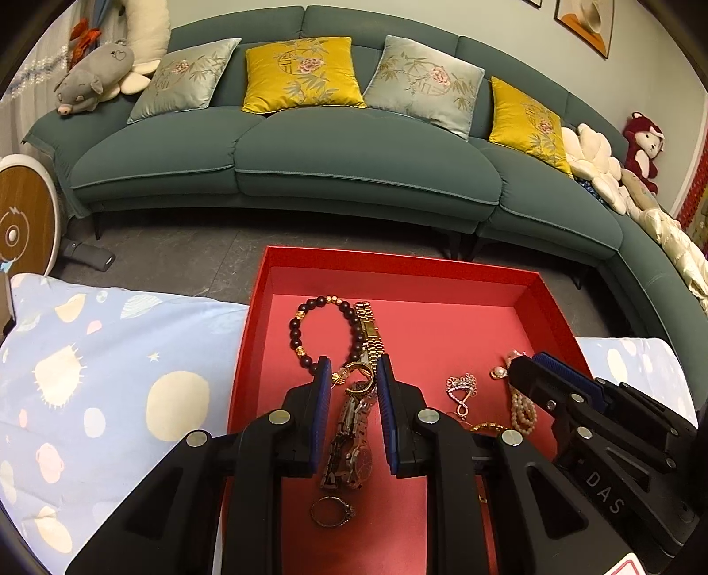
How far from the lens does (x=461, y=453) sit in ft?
0.20

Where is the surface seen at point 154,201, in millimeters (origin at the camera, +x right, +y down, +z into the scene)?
(-600, -284, 618)

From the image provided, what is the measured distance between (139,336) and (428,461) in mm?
212

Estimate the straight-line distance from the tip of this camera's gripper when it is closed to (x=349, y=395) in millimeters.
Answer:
43

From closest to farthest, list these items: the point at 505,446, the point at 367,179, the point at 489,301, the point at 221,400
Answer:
1. the point at 505,446
2. the point at 221,400
3. the point at 489,301
4. the point at 367,179

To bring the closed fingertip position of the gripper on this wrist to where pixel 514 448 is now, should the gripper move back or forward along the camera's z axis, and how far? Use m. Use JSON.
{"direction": "back", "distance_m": 0.071}

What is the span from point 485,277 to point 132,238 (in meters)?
1.14

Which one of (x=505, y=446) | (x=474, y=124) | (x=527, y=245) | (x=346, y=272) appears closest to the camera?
(x=505, y=446)

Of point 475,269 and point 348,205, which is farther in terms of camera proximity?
point 348,205

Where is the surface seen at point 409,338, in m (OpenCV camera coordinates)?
(0.041, 0.031, 0.207)

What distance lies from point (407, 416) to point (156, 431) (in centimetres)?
15.7

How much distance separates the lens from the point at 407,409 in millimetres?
84

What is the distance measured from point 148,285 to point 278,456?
2.807 ft

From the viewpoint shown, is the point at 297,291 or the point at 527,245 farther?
the point at 527,245

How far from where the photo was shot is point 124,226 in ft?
2.69

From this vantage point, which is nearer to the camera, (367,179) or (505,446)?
(505,446)

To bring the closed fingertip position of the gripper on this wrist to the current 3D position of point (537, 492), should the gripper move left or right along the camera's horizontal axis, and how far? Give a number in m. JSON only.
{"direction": "right", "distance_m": 0.050}

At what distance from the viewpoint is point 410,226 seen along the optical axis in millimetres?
1028

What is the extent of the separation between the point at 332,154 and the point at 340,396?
566 millimetres

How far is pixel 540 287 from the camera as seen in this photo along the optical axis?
0.21 metres

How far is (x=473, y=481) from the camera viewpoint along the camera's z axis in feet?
0.17

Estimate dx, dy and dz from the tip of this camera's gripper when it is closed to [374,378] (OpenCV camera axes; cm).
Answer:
(1.3, 1.9, 4.4)

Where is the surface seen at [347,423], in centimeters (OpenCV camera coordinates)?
(-0.5, 7.3, 14.8)

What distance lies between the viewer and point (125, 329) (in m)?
0.16

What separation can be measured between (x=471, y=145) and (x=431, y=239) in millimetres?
390

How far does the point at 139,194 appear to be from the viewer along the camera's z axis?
0.57 metres

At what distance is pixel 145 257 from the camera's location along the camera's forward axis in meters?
0.73
